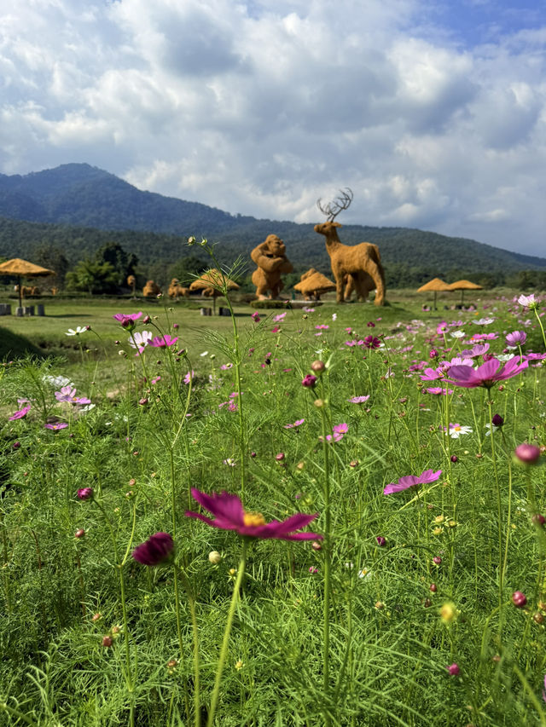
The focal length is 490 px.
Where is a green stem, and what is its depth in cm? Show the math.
Location: (227, 633)
Opposite edges: (208, 725), (246, 539)
Apparent span = √((246 − 208)² + (725 − 539)²) = 190 px
Actual span ≈ 10.3 cm
Depth = focal length × actual span ÷ apparent span = 490 × 10.3 ÷ 190 = 26.6 cm
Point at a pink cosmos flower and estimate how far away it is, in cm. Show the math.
Location: (249, 520)
Opposite edges: (186, 511), (321, 537)
Apparent span = √((321 − 186)² + (537 − 511)²) = 137 px
Actual span ≈ 7.7 cm
Depth = focal length × actual span ÷ apparent span = 490 × 7.7 ÷ 137 = 27.5 cm
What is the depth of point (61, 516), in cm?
41.2
